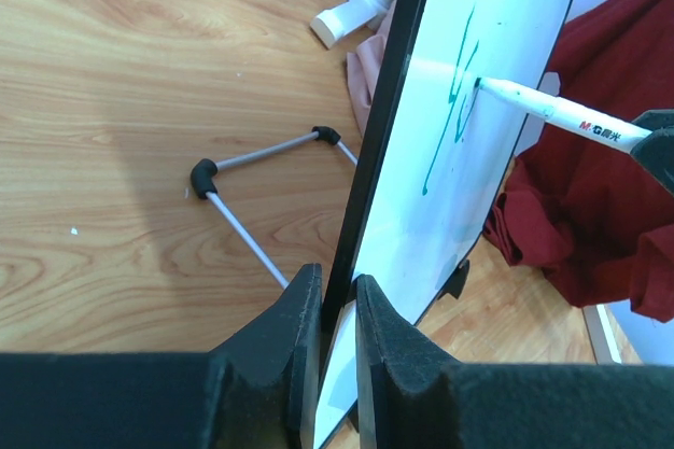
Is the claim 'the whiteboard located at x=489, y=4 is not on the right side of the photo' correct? no
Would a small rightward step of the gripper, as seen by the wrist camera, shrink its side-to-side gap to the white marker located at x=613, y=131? yes
